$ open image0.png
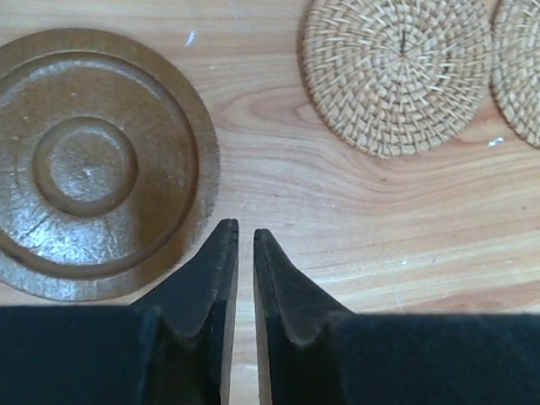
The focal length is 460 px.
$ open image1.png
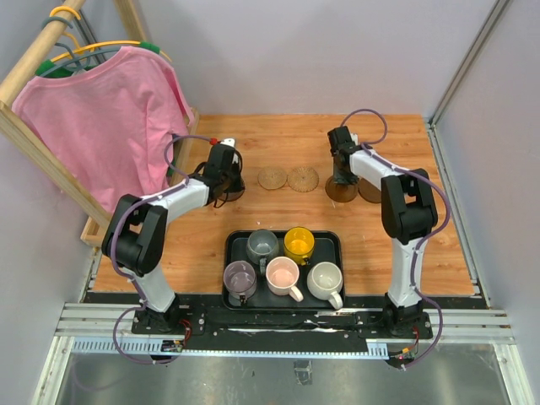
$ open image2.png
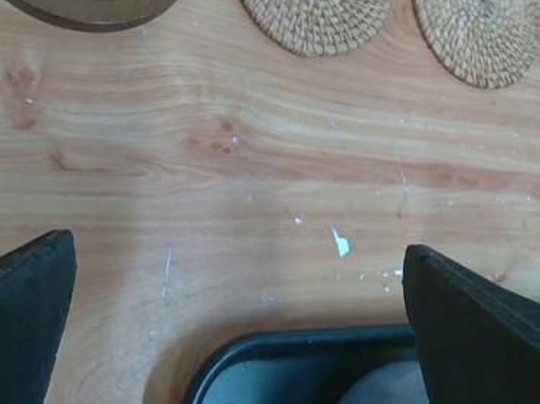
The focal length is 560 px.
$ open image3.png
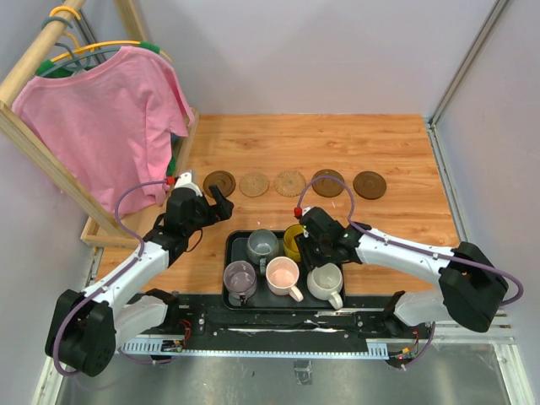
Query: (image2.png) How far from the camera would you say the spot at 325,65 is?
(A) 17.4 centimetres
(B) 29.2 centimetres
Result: B
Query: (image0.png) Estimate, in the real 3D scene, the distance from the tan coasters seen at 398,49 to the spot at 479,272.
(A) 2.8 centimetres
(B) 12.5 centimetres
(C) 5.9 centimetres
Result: B
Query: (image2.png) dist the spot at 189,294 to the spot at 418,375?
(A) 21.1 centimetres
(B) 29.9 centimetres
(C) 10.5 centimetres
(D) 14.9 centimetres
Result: C
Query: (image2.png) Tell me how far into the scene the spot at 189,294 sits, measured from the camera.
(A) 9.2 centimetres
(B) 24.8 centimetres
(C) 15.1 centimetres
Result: B
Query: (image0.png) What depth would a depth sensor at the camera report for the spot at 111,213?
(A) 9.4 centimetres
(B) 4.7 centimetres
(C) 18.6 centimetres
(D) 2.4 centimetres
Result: C
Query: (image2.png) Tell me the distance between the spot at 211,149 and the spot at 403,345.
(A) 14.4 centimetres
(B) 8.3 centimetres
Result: A
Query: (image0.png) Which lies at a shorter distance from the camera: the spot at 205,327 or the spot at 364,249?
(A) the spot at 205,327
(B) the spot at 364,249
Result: A
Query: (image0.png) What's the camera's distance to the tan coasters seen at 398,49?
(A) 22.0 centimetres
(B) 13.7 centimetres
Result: A
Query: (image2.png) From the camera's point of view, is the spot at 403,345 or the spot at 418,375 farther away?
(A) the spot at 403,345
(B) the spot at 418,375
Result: A
